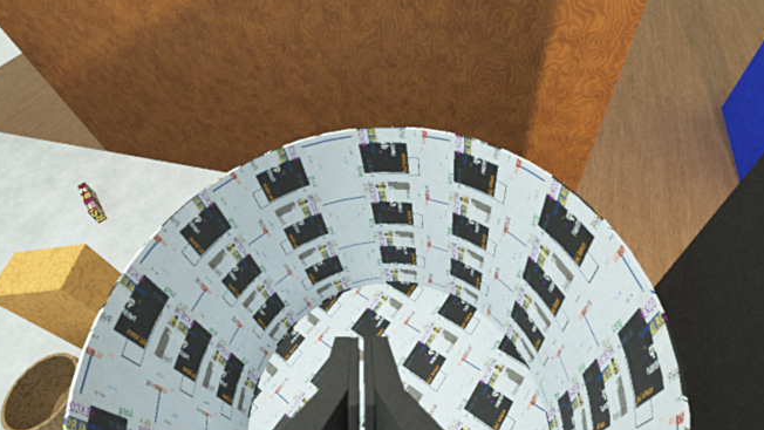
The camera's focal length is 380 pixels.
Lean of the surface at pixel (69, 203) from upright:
90 deg
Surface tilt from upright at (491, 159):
0 deg
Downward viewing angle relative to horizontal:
50 deg
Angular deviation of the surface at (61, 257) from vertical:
90 deg
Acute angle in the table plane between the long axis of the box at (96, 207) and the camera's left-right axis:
48 deg
